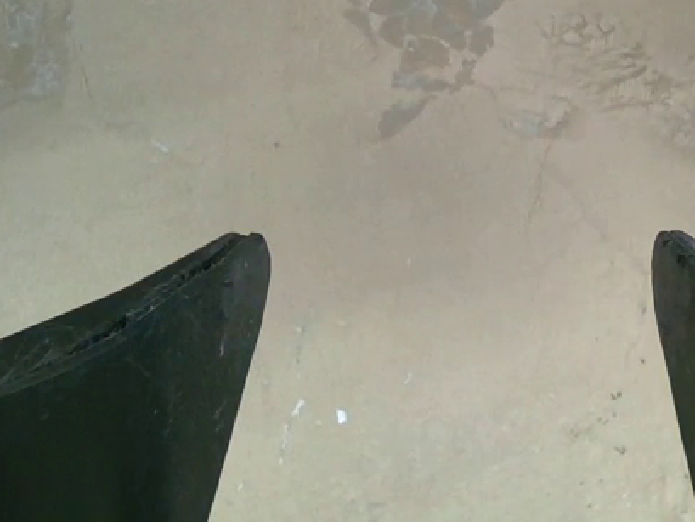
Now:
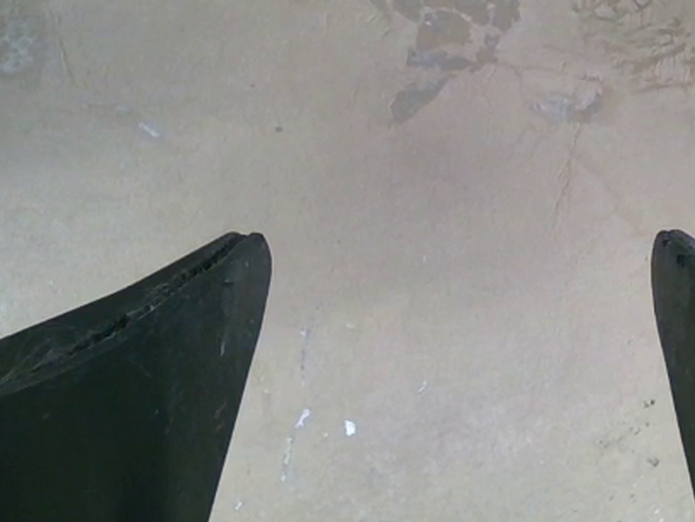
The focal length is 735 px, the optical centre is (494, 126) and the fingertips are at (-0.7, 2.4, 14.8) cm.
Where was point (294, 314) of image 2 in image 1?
[291, 312]
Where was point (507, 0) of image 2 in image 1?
[482, 28]
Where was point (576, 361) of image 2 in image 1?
[548, 356]
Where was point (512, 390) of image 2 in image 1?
[489, 382]
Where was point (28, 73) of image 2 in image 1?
[53, 96]
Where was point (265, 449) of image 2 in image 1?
[265, 435]
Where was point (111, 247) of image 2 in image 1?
[126, 251]
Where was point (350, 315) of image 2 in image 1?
[341, 313]
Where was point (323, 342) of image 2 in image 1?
[317, 338]
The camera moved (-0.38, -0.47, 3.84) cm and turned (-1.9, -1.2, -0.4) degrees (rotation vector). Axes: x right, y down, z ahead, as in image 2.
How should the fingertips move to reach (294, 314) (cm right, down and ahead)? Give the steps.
In image 1: (291, 312)
Lens distortion: small
With the camera's turn undone = (291, 312) rotated by (1.9, 1.2, 0.4) degrees = (308, 284)
Shift in y = 284 - 314 = -30 px
Pixels from centre = 284 - 126 = 158 px
Depth = (focal length * move down - pixels from centre * move ahead) / shift = (735 * (-0.47) - 158 * 3.84) / (-30) = (-345.45 - 606.72) / (-30) = -952.17 / (-30) = 31.7 cm
Right of the camera = (x - centre x) * depth / focal length = (294 - 494) * 31.7 / 735 = -8.6 cm
Down from the camera = (y - centre y) * depth / focal length = (314 - 126) * 31.7 / 735 = 8.1 cm
Offset = (right, down, depth) - fingertips = (-8.6, 8.1, 31.7) - (-0.7, 2.4, 14.8) = (-7.9, 5.7, 16.9) cm
Between the fingers? no
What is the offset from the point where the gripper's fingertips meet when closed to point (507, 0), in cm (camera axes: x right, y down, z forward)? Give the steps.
In image 1: (482, 28)
Lens distortion: small
With the camera's turn undone = (482, 28) rotated by (1.9, 1.2, 0.4) degrees = (498, 3)
Shift in x = 498 - 507 = -9 px, too small to triangulate
Estimated depth: about 38.2 cm
Right of the camera = (x - centre x) * depth / focal length = (507 - 494) * 38.2 / 735 = 0.7 cm
Down from the camera = (y - centre y) * depth / focal length = (0 - 126) * 38.2 / 735 = -6.5 cm
Offset = (right, down, depth) - fingertips = (0.7, -6.5, 38.2) - (-0.7, 2.4, 14.8) = (1.4, -8.9, 23.4) cm
Between the fingers? no
